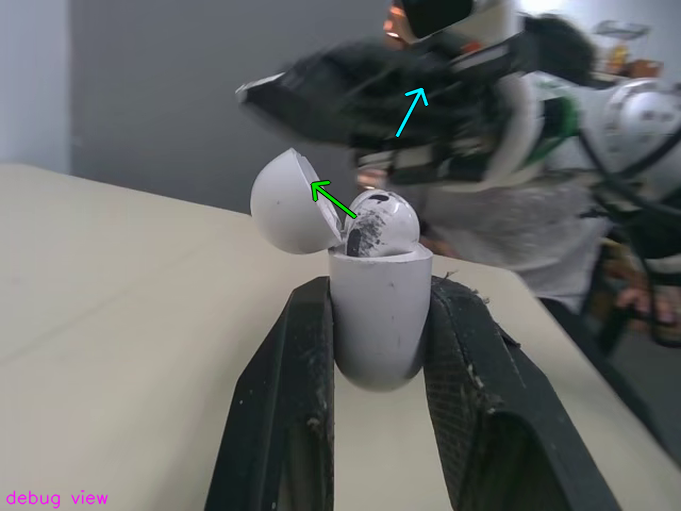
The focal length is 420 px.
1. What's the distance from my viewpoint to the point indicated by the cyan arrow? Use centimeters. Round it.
14
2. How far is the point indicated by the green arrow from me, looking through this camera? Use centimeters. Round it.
8
